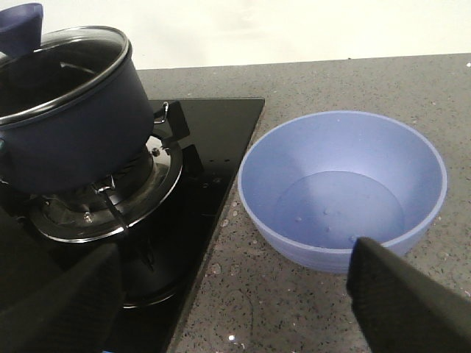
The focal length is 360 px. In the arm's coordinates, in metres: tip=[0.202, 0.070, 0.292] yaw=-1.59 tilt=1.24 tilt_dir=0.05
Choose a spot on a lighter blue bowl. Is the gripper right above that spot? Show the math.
Lighter blue bowl: pixel (342, 188)
Going straight down, the gripper lands: below the picture
Error right in the picture ~ 0.068 m
Error up in the picture ~ 0.171 m
Picture right, in the arm's axes = (cos(yaw), sin(yaw)) = (cos(-1.59), sin(-1.59)) = (-0.019, -1.000)
Picture up, in the arm's axes = (-sin(yaw), cos(yaw)) = (1.000, -0.019)
Move = error right * picture right + error up * picture up = 0.068 * (-0.019, -1.000) + 0.171 * (1.000, -0.019) = (0.170, -0.071) m
New position = tip + move = (0.202, 0.070) + (0.170, -0.071) = (0.372, -0.001) m
Length of the move = sqrt(0.170**2 + (-0.071)**2) = 0.184 m
Lined up (within 0.02 m)? 0.184 >= 0.02, so no
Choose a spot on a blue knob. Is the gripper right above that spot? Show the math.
Blue knob: pixel (20, 23)
Going straight down, the gripper lands: below the picture
Error right in the picture ~ -0.162 m
Error up in the picture ~ 0.228 m
Picture right, in the arm's axes = (cos(yaw), sin(yaw)) = (cos(-1.59), sin(-1.59)) = (-0.019, -1.000)
Picture up, in the arm's axes = (-sin(yaw), cos(yaw)) = (1.000, -0.019)
Move = error right * picture right + error up * picture up = -0.162 * (-0.019, -1.000) + 0.228 * (1.000, -0.019) = (0.231, 0.158) m
New position = tip + move = (0.202, 0.070) + (0.231, 0.158) = (0.433, 0.228) m
Length of the move = sqrt(0.231**2 + 0.158**2) = 0.280 m
Lined up (within 0.02 m)? 0.280 >= 0.02, so no
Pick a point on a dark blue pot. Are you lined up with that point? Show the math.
Dark blue pot: pixel (70, 140)
Going straight down, the gripper lands: below the picture
Error right in the picture ~ -0.145 m
Error up in the picture ~ 0.174 m
Picture right, in the arm's axes = (cos(yaw), sin(yaw)) = (cos(-1.59), sin(-1.59)) = (-0.019, -1.000)
Picture up, in the arm's axes = (-sin(yaw), cos(yaw)) = (1.000, -0.019)
Move = error right * picture right + error up * picture up = -0.145 * (-0.019, -1.000) + 0.174 * (1.000, -0.019) = (0.177, 0.142) m
New position = tip + move = (0.202, 0.070) + (0.177, 0.142) = (0.379, 0.212) m
Length of the move = sqrt(0.177**2 + 0.142**2) = 0.227 m
Lined up (within 0.02 m)? 0.227 >= 0.02, so no
